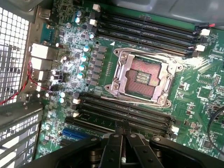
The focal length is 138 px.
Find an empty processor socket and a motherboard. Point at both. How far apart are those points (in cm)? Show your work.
Empty processor socket: pixel (145, 75), depth: about 20.3 cm
Motherboard: pixel (196, 105), depth: about 20.0 cm
Difference across the image: about 8.6 cm
Depth difference = 20.3 - 20.0 = 0.3 cm
Total distance = sqrt(difference across the image^2 + depth difference^2) = sqrt(8.6^2 + 0.3^2) = 8.6 cm
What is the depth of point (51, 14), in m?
0.19
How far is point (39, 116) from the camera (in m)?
0.22
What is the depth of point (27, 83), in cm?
20.3
